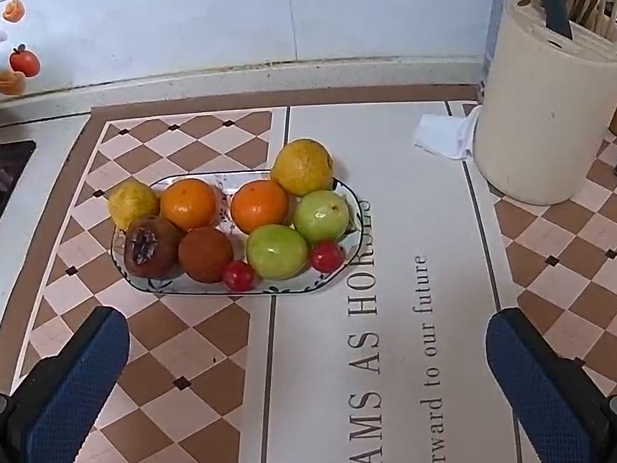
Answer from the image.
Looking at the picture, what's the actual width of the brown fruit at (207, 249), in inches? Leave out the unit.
2
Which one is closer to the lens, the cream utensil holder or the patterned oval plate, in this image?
cream utensil holder
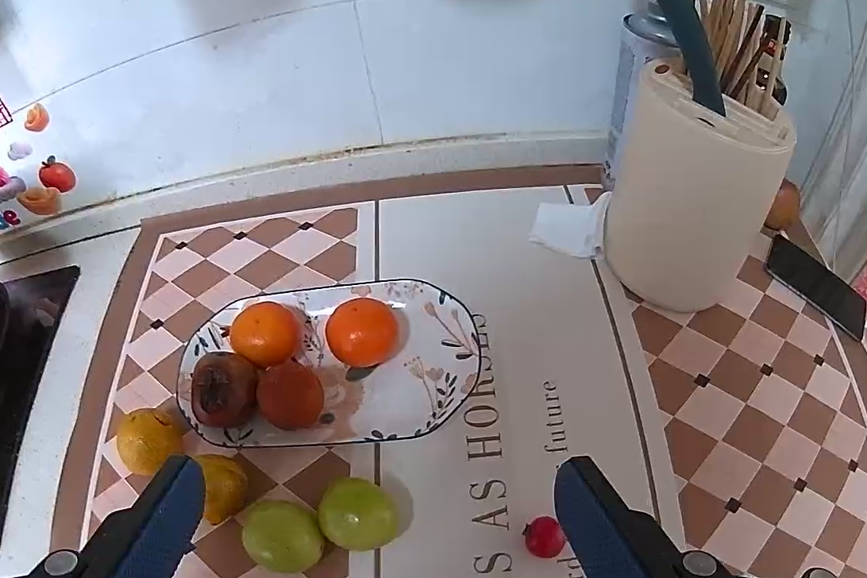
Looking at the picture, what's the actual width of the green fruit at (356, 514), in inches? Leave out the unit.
2
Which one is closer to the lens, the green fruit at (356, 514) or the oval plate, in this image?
green fruit
